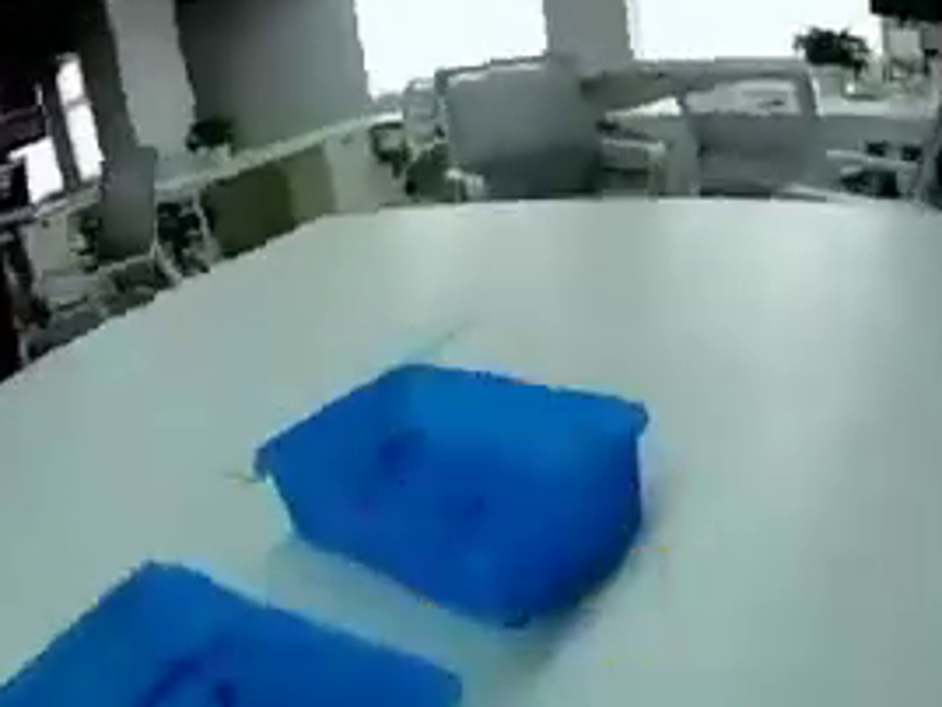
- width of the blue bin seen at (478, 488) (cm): 19.2
